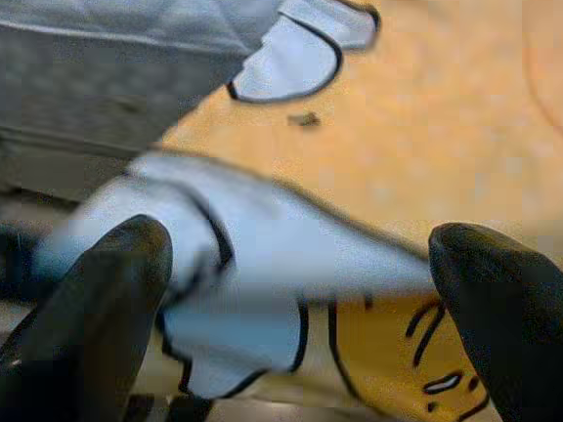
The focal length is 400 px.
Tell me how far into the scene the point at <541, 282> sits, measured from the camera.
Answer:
7.0 cm.
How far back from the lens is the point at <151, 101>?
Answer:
51.8 cm.
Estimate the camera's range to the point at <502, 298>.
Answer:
7.5 cm.
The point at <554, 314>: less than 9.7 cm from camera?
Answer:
Yep.
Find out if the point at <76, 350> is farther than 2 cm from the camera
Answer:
Yep.
